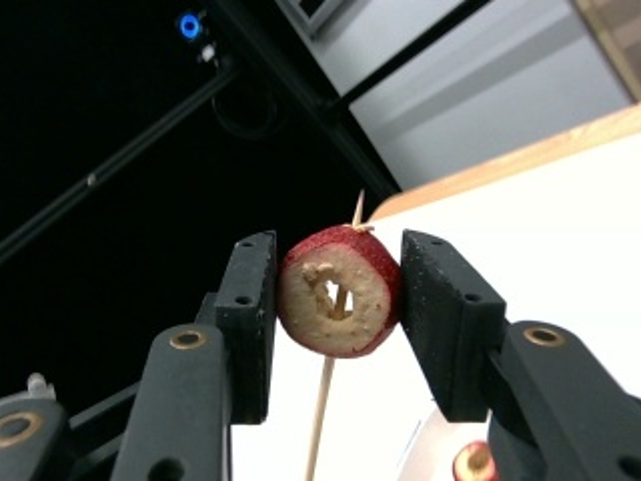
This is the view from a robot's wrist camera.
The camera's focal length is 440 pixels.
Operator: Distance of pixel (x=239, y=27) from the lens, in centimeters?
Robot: 137.5
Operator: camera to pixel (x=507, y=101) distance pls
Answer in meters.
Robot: 1.445
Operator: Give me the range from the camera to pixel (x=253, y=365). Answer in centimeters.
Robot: 7.3
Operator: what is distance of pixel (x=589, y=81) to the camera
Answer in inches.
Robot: 50.8
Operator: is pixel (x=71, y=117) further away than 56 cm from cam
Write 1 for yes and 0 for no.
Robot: 1
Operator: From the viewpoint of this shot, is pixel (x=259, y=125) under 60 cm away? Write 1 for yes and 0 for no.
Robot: 0
